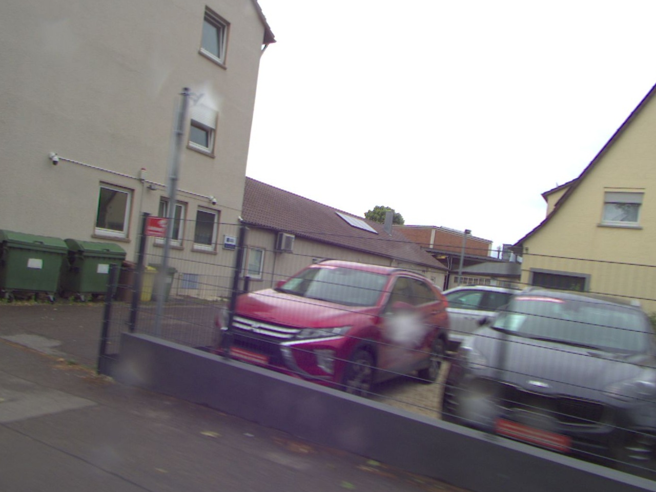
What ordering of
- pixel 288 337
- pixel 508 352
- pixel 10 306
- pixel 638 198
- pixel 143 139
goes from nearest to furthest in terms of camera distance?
pixel 508 352
pixel 288 337
pixel 10 306
pixel 143 139
pixel 638 198

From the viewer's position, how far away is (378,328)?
588 centimetres

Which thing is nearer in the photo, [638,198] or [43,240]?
[43,240]

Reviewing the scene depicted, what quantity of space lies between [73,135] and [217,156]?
5158mm

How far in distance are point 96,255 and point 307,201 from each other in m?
22.1

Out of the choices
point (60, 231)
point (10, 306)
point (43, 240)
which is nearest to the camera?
point (10, 306)

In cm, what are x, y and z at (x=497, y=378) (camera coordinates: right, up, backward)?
(120, -91, -358)

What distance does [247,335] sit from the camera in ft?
17.1

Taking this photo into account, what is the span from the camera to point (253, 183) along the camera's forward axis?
28459 millimetres

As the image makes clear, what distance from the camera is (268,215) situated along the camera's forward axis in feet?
78.2

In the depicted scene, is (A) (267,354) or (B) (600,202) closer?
(A) (267,354)

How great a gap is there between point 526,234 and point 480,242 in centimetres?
4539

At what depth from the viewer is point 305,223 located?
2720 cm

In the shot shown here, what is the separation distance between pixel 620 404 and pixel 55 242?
11179 millimetres

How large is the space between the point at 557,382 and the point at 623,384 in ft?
1.63

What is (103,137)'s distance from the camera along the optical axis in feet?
43.5

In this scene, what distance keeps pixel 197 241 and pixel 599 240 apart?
1465cm

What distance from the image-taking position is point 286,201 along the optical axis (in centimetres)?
2943

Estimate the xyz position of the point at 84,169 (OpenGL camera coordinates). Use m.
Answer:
(-6.23, 1.87, -12.87)

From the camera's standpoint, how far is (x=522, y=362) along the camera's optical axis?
4.28m

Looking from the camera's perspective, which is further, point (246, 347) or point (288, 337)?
point (246, 347)

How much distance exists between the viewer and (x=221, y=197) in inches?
681

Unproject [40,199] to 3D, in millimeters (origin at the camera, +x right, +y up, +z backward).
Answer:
(-6866, 1056, -11962)
